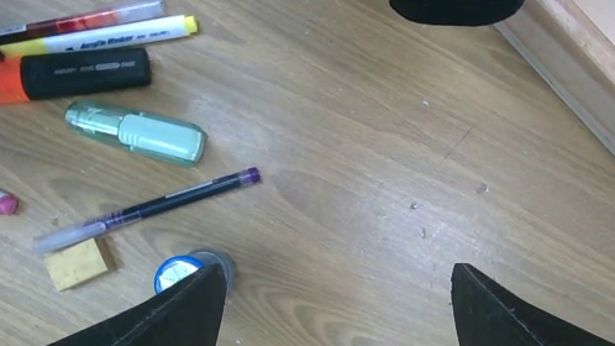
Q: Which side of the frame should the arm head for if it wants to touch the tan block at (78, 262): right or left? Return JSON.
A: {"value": "left"}
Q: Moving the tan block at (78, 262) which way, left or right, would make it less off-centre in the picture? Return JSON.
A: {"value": "right"}
